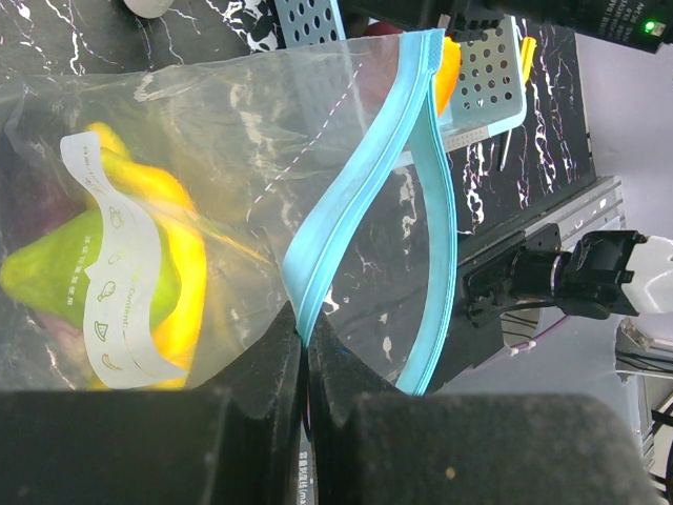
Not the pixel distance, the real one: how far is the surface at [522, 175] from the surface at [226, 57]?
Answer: 412 mm.
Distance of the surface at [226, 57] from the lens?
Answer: 354 mm.
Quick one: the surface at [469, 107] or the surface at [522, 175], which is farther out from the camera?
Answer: The surface at [522, 175].
